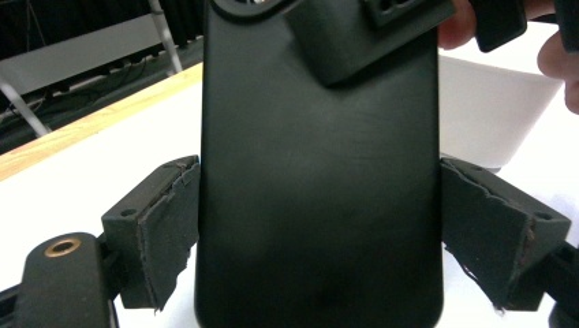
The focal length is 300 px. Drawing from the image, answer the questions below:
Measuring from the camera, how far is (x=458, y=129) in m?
0.248

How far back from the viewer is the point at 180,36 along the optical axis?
218.0 cm

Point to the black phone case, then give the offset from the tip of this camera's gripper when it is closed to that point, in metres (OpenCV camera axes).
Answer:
[317, 198], offset (-0.002, 0.002, -0.028)

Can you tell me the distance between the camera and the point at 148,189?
73mm

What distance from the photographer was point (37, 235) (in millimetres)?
246

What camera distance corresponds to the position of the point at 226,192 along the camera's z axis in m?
0.088

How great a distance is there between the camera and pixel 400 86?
0.290 ft

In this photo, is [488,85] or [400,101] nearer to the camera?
[400,101]

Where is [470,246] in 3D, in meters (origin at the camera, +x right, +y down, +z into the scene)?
(0.047, 0.021, 0.077)

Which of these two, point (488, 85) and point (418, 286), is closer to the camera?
point (418, 286)

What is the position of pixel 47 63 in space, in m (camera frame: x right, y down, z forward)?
(-1.113, -0.463, 1.349)

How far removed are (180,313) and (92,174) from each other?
18.9 centimetres

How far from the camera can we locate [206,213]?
8.8 cm

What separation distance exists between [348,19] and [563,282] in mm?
75

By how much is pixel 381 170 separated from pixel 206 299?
0.209 feet

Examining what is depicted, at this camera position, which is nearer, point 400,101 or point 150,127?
point 400,101

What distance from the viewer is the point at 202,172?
0.089 metres

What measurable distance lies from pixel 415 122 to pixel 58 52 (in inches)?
69.32
